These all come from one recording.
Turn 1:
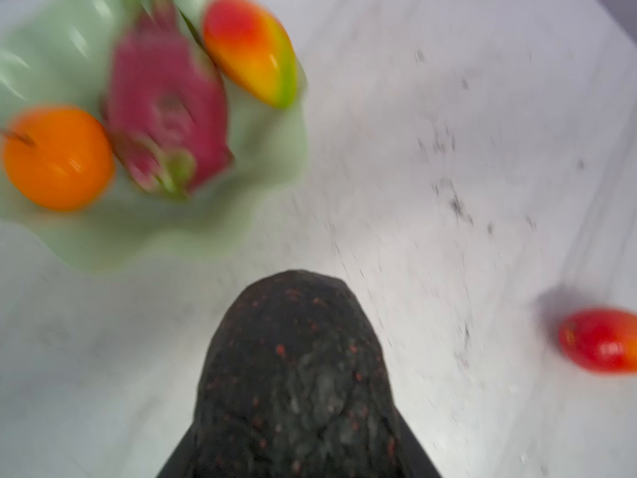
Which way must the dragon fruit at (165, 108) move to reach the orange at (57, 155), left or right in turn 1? left
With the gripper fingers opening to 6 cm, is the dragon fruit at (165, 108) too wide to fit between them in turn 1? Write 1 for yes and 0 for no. 1
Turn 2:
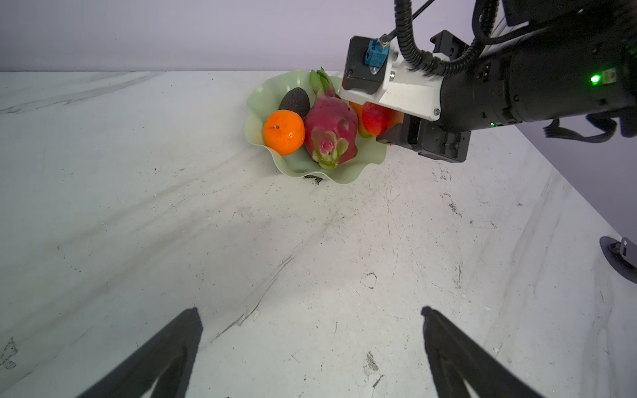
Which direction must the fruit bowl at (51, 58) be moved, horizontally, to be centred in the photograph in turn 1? right
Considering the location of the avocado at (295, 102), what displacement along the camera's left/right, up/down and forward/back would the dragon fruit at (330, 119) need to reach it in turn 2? 5.3 cm to the left, 4.0 cm up, 4.7 cm forward
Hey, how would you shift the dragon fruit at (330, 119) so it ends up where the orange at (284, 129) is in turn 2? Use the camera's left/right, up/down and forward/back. 6.3 cm to the left, 1.5 cm down, 1.0 cm back
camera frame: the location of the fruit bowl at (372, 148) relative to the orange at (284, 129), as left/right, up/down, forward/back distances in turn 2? 13.6 cm to the right, 1.2 cm down, 6.4 cm forward
